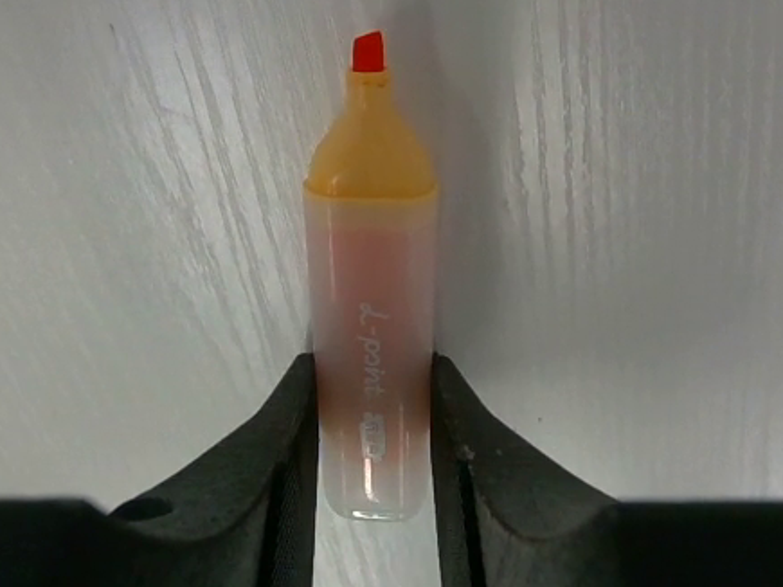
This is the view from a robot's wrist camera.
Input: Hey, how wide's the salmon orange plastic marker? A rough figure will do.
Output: 0.02 meters or so.
